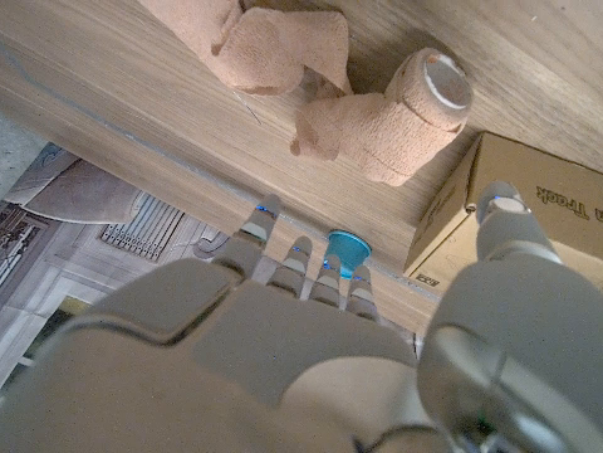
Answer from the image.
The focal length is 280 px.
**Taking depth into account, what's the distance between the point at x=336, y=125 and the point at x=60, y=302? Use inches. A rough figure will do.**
Just about 29 in.

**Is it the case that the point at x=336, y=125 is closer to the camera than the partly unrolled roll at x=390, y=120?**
No.

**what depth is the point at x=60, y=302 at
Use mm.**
It's 672 mm away.

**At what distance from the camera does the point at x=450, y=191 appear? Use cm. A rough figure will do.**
20 cm.

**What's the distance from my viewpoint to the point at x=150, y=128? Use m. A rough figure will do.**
0.45 m or so.

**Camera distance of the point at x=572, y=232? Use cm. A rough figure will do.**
15 cm from the camera.

